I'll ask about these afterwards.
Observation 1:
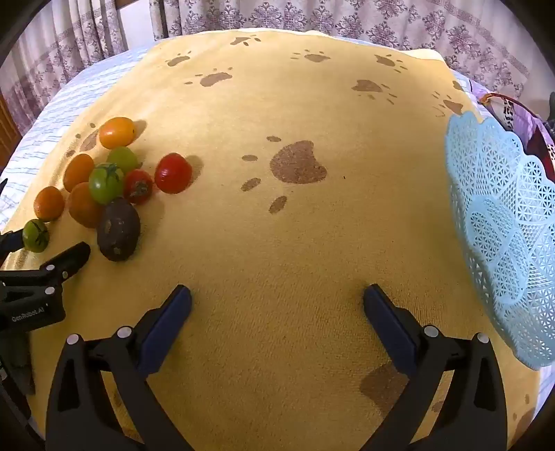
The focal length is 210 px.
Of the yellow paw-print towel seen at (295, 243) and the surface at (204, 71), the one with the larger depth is the surface at (204, 71).
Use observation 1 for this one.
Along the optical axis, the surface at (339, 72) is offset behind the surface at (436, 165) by 3.1 inches.
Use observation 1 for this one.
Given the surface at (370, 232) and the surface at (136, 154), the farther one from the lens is the surface at (136, 154).
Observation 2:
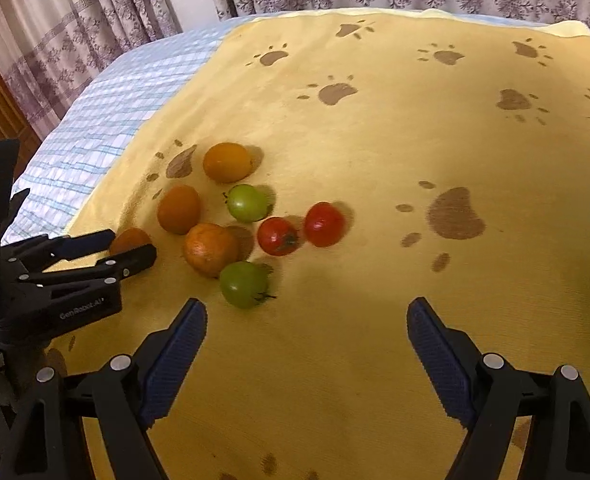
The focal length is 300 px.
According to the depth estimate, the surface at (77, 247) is 7.7 inches from the camera.
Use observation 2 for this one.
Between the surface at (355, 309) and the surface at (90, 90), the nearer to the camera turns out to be the surface at (355, 309).
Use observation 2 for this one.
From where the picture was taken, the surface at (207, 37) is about 19.6 inches away.
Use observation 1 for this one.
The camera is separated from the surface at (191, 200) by 5.3 inches.
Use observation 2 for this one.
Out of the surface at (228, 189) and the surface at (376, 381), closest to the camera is the surface at (376, 381).
